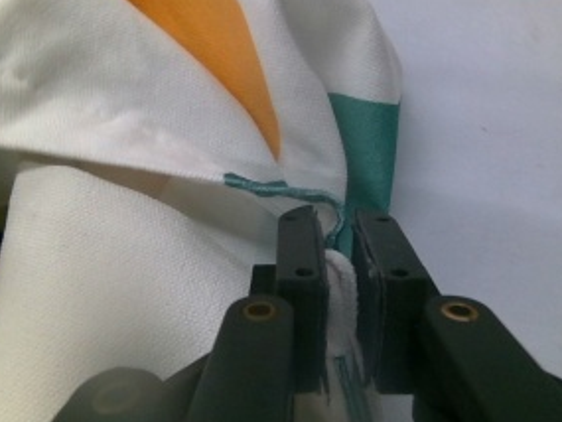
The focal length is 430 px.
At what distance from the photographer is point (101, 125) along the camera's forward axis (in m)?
0.09

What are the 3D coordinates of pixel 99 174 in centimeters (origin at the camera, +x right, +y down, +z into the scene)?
(-3.8, -0.8, 9.1)

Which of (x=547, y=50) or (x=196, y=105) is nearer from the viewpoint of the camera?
(x=196, y=105)

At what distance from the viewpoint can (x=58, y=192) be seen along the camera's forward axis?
87 millimetres

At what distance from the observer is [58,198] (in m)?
0.09

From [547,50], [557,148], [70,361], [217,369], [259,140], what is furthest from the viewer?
[547,50]

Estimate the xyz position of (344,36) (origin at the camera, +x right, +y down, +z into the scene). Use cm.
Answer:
(1.8, -4.9, 11.9)

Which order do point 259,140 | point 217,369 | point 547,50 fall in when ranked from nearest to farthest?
point 217,369
point 259,140
point 547,50

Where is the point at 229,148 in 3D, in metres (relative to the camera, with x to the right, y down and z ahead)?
(-0.011, -0.014, 0.096)

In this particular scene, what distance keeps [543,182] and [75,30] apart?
0.503 feet

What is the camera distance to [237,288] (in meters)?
0.09

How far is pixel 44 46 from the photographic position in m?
0.09

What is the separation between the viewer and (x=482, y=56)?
181mm

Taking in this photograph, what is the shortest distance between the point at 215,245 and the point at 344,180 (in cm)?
3.8

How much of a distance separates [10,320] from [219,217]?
0.04 m

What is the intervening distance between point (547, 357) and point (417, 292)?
0.08m

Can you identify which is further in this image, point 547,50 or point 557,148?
point 547,50

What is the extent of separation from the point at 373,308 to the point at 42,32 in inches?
3.46

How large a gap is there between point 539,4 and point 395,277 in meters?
0.18

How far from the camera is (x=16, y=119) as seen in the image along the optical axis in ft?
0.31

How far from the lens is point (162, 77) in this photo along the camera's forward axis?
96 mm

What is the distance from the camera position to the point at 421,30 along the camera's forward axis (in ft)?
0.64
